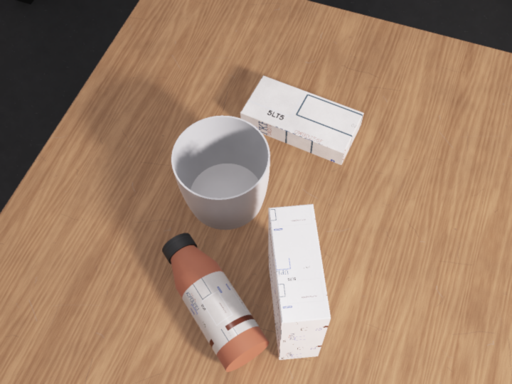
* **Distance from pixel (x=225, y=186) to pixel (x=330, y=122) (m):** 0.126
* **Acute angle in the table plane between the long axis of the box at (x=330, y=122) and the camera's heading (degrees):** 62
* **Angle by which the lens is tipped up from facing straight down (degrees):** 28
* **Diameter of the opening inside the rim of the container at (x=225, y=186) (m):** 0.085
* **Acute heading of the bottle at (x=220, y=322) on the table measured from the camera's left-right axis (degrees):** 57
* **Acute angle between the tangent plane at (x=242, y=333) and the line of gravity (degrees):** 77
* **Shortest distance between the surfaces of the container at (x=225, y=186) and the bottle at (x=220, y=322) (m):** 0.020
